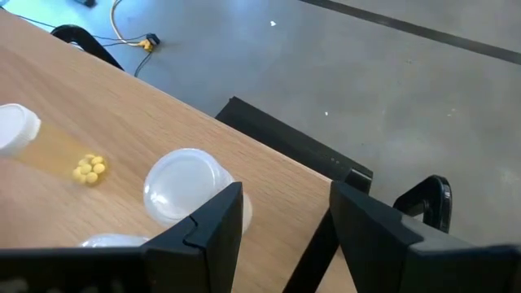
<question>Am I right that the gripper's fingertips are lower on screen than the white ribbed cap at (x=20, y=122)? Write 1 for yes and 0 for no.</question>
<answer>1</answer>
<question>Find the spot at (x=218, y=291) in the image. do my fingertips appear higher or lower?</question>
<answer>higher</answer>
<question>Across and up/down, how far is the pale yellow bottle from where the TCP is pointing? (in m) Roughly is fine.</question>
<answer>left 0.12 m, up 0.01 m</answer>
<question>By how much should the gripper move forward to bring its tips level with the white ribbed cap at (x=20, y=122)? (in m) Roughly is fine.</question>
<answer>0.02 m</answer>
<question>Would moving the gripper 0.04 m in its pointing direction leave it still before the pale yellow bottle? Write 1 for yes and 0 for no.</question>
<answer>0</answer>
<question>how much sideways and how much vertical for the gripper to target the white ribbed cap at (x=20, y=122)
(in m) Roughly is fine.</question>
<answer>left 0.13 m, up 0.02 m</answer>
